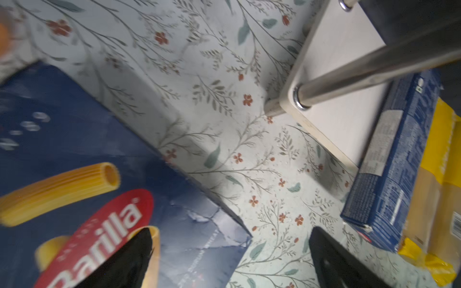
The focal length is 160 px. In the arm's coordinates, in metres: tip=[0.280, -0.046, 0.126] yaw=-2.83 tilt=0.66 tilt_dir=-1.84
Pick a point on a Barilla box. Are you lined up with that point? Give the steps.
Barilla box: at (63, 139)
Spot straight below the gripper: (209, 211)
Offset right in the picture ≈ -0.093 m
Offset up in the picture ≈ 0.053 m
Picture right, in the arm's axes = (cos(yaw), sin(yaw)) = (cos(-2.83), sin(-2.83)) = (-0.952, -0.307)
Picture up, in the arm's axes = (-sin(yaw), cos(yaw)) = (0.307, -0.952)
Move = offset right · picture right + offset up · picture up = -0.093 · (-0.952, -0.307) + 0.053 · (0.307, -0.952) = (0.105, -0.022) m
Goal = tip + move = (0.280, -0.046) + (0.105, -0.022) = (0.385, -0.068) m
Distance to move = √(0.105² + (-0.022)²) = 0.107 m
Lined up (within 0.02 m)? 0.107 ≥ 0.02, so no
